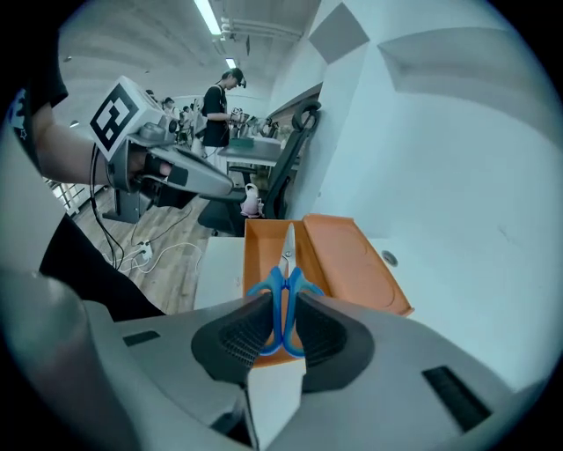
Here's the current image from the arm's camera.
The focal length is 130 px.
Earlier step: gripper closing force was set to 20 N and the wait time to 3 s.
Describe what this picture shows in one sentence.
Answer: A gripper holds a pair of blue-handled scissors over an open orange box, with people and an office chair in the room behind.
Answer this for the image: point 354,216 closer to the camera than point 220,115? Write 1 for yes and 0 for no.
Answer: 1
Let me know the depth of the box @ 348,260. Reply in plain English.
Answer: The box @ 348,260 is at a depth of 0.235 m.
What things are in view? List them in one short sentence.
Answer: In view are scissors, an orange box with its lid, a dark office chair, a cube with a black-and-white marker, cables and several people.
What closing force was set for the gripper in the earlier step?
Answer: 20 N
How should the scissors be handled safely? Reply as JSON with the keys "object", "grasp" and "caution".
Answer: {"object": "scissors", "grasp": "hold by the handles with the blades closed", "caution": "keep the blade tips pointed away from people"}
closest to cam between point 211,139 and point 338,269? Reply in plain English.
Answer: Of point 211,139 and point 338,269, the shallower in depth is point 338,269.
